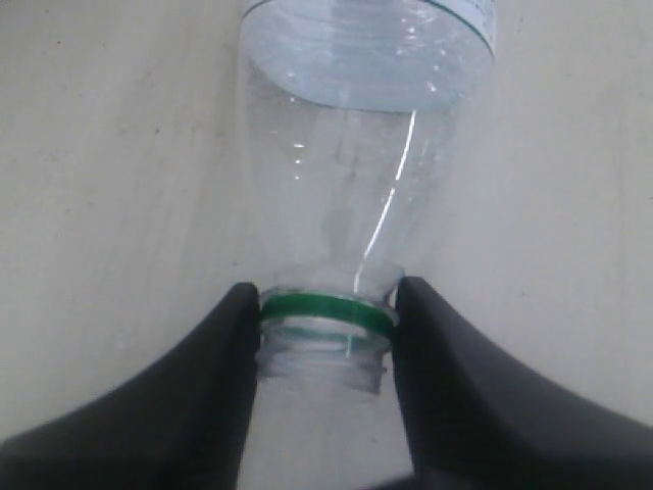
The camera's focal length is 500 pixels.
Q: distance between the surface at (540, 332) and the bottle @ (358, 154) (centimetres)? 8.1
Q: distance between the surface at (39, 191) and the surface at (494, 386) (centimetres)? 16.9
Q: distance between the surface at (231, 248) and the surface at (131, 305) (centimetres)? 3.7
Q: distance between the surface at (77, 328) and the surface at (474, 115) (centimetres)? 15.3
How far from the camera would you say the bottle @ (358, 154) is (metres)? 0.172
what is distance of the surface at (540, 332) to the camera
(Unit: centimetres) 15.5
